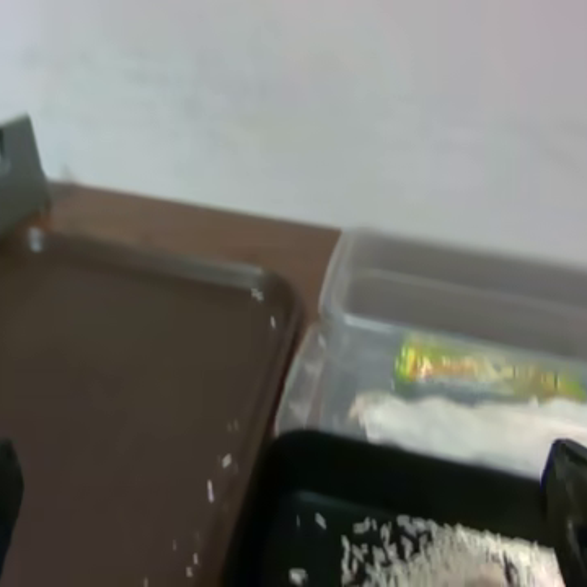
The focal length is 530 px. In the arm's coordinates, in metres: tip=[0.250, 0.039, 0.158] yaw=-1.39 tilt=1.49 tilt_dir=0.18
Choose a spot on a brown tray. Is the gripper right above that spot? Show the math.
Brown tray: pixel (92, 349)
Where the gripper would land: below the image
Offset right in the image ≈ -0.126 m
Offset up in the image ≈ 0.247 m
Image right, in the arm's axes = (cos(yaw), sin(yaw)) = (cos(-1.39), sin(-1.39)) = (0.180, -0.984)
Image up, in the arm's axes = (-sin(yaw), cos(yaw)) = (0.984, 0.180)
Move = offset right * image right + offset up * image up = -0.126 * (0.180, -0.984) + 0.247 * (0.984, 0.180) = (0.220, 0.168) m
New position = tip + move = (0.250, 0.039) + (0.220, 0.168) = (0.470, 0.207) m
Distance to move = sqrt(0.220^2 + 0.168^2) = 0.277 m
Lined up (within 0.02 m)? 0.277 >= 0.02, so no
